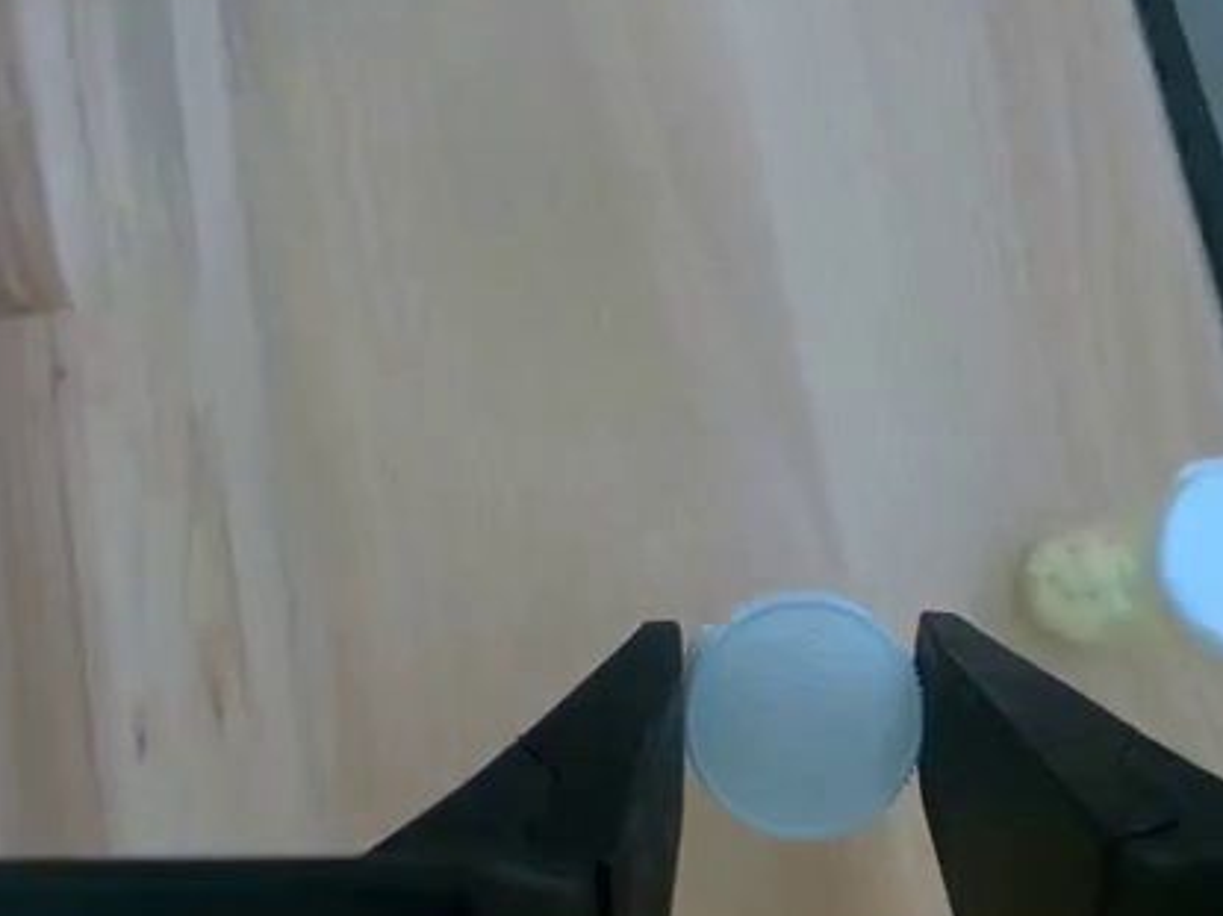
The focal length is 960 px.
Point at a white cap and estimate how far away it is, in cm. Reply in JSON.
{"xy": [806, 684], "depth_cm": 10.6}
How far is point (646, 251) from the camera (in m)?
0.196
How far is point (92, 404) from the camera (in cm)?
33.6
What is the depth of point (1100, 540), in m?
0.186
